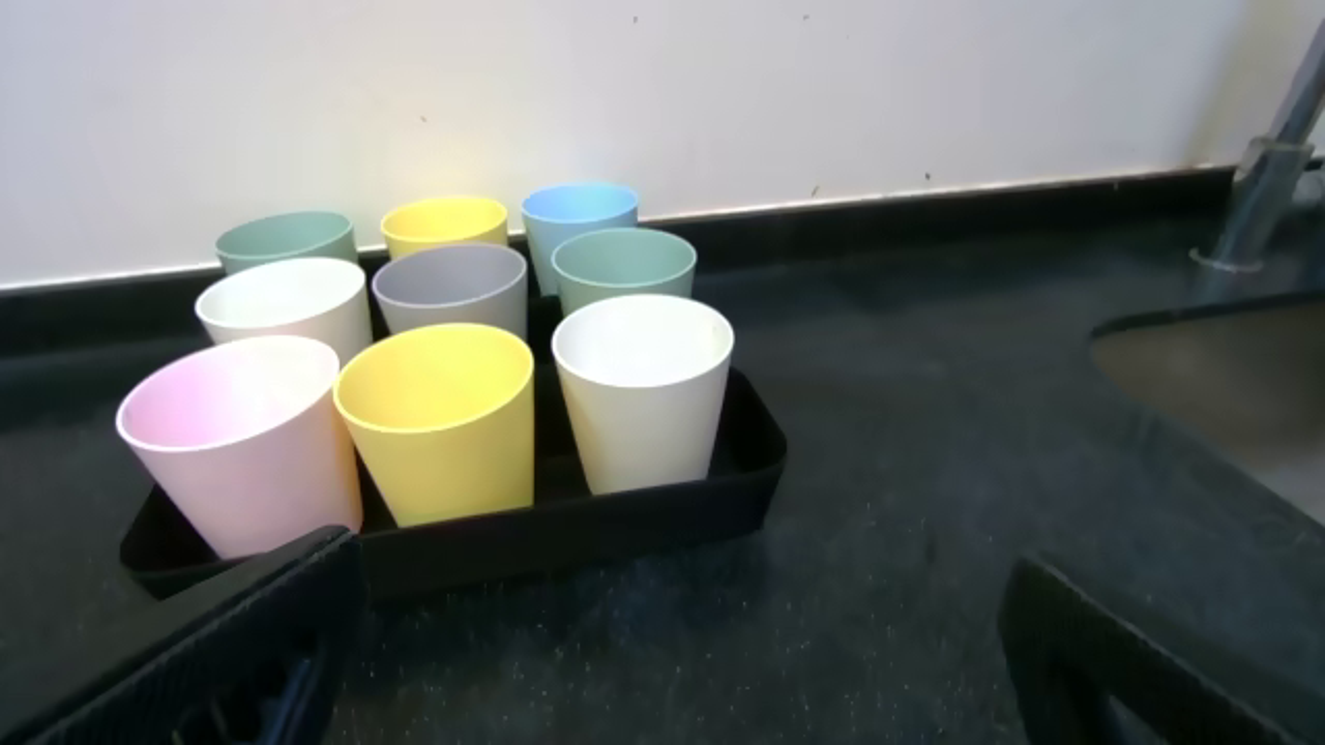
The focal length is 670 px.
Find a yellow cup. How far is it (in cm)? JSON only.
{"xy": [435, 390], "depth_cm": 28.6}
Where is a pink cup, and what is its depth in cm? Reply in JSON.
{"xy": [232, 477], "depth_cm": 22.7}
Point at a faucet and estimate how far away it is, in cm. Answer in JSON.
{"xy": [1276, 156], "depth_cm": 47.4}
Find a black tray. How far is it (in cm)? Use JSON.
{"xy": [576, 528], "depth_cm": 26.6}
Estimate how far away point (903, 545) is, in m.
0.291
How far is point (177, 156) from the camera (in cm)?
40.2
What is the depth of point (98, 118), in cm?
38.5
